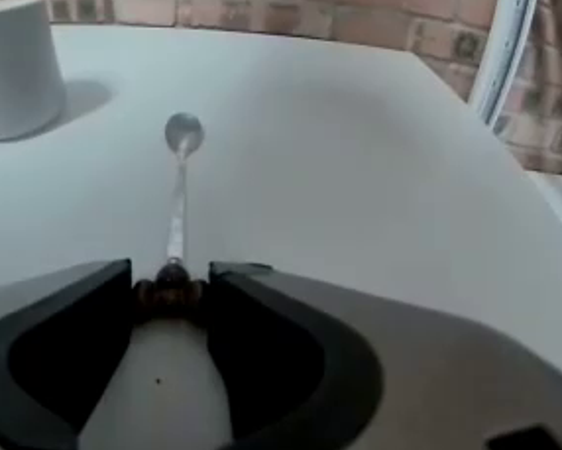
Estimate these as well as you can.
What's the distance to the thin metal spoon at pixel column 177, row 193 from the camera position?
152 mm

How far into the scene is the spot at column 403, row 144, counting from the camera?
228 mm

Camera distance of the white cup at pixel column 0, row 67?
103 mm

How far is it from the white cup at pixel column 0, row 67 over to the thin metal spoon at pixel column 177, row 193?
136 mm

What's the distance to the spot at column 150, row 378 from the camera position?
96 mm

